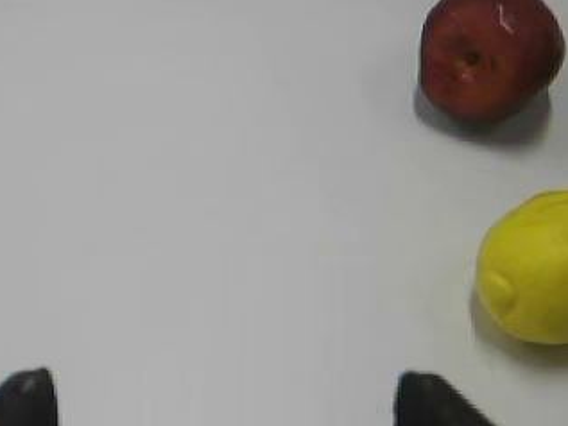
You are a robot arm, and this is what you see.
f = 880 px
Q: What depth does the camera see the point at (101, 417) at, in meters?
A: In camera coordinates, the point at (101, 417) has a depth of 0.348 m.
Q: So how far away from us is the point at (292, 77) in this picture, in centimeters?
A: The distance from the camera to the point at (292, 77) is 47.7 cm.
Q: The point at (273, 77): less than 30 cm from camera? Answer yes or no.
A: No
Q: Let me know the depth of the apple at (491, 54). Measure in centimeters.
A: The depth of the apple at (491, 54) is 42.2 cm.
